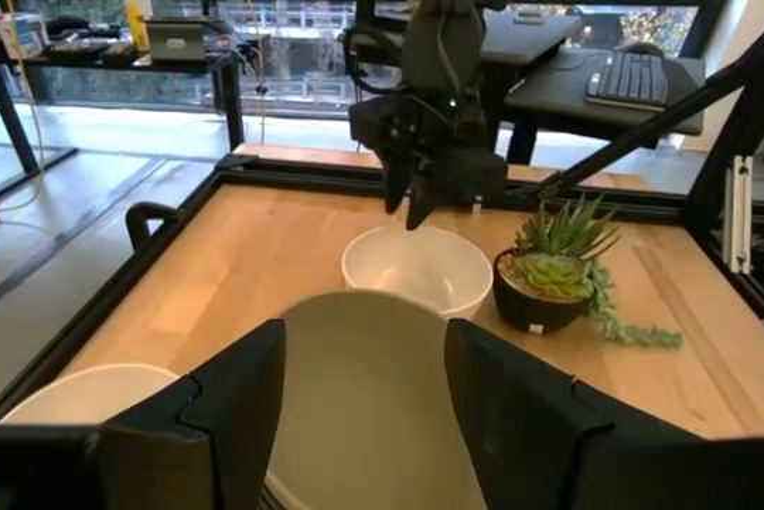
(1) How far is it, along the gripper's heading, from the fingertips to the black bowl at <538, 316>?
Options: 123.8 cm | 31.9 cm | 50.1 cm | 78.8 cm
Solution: 31.9 cm
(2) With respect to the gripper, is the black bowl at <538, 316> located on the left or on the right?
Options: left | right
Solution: right
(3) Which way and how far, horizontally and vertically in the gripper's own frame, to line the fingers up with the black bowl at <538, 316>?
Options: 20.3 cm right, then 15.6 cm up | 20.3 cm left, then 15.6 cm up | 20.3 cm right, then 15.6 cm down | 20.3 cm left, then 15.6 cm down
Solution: 20.3 cm right, then 15.6 cm down
